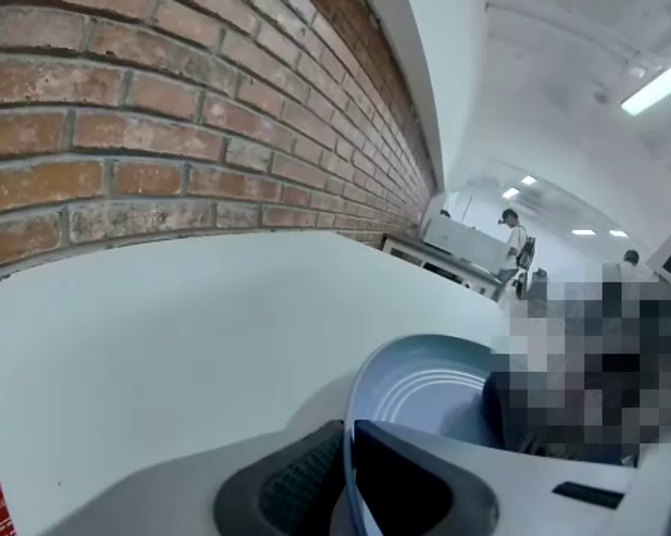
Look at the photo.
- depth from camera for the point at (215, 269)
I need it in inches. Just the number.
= 12
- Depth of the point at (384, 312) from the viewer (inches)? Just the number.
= 12
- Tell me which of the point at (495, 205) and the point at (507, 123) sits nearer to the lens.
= point at (507, 123)
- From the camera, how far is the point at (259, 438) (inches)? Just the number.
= 4
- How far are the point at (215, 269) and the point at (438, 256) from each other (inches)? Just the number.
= 55
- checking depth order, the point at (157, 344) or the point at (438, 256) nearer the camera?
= point at (157, 344)
